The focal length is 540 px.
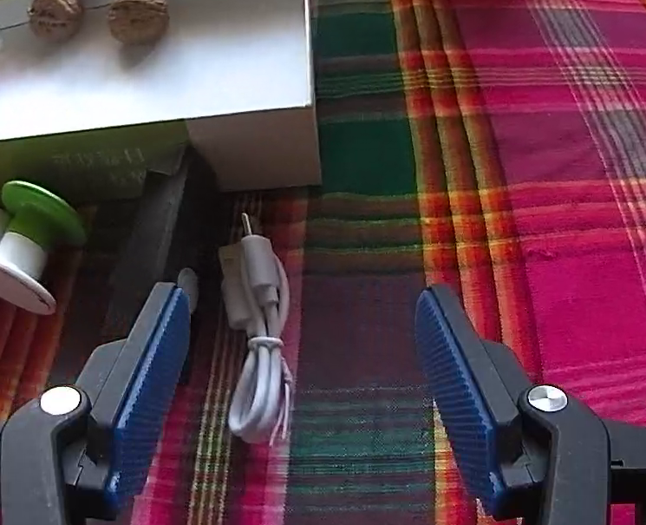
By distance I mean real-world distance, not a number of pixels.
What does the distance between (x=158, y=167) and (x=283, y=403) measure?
0.255 ft

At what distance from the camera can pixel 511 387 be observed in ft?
0.28

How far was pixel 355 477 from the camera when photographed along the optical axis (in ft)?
0.42

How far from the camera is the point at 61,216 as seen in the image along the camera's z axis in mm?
150

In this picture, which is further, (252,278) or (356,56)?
(356,56)

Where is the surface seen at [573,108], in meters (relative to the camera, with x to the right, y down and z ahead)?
(0.099, -0.056, 0.186)

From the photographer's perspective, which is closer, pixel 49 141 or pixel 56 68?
pixel 49 141

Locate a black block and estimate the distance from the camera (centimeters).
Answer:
(163, 219), 14.1 centimeters

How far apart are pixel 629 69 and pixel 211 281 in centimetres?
19.4

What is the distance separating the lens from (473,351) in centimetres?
9.3

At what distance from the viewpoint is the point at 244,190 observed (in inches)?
6.90

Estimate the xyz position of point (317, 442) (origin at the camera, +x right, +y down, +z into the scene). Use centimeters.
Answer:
(-0.1, 4.7, 13.3)

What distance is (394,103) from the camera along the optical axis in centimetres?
19.5

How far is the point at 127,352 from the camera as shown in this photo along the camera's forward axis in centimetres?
9.1

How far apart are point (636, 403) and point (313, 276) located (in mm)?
102

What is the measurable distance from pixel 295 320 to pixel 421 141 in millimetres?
80

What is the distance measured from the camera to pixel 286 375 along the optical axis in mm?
141

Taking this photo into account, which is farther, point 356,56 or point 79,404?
point 356,56

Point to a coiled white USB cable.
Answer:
(257, 335)
